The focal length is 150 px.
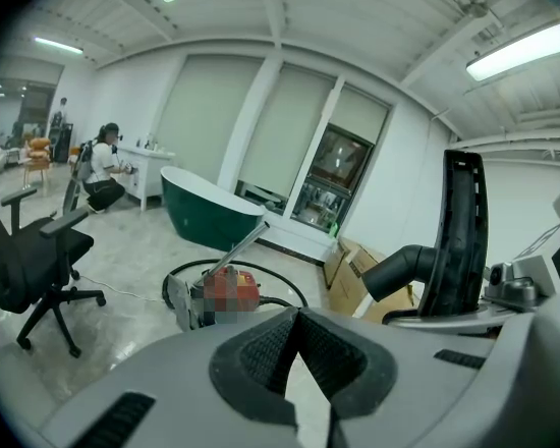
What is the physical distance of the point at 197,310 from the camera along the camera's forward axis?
23.44 inches

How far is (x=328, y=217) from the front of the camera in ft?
7.25

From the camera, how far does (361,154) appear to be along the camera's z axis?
6.285 feet

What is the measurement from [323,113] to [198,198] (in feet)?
5.75

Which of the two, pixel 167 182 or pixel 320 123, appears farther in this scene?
pixel 320 123

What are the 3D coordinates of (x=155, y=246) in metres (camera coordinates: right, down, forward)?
(-1.209, 0.207, 1.286)

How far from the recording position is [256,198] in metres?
2.46

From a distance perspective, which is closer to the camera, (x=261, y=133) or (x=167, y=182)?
(x=167, y=182)

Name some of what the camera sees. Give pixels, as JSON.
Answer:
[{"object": "nozzle", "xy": [462, 239]}]

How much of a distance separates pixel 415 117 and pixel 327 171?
151.5 cm

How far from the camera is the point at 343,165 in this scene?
6.560ft

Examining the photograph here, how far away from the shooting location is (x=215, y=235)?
1570mm

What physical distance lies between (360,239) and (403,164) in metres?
1.18

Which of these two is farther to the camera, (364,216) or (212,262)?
(364,216)

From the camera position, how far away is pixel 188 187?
1.77 metres

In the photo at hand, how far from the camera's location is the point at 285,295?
1333 millimetres

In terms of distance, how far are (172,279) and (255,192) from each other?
76.45 inches

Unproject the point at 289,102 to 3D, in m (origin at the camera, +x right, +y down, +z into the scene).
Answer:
(0.094, -1.632, 1.770)
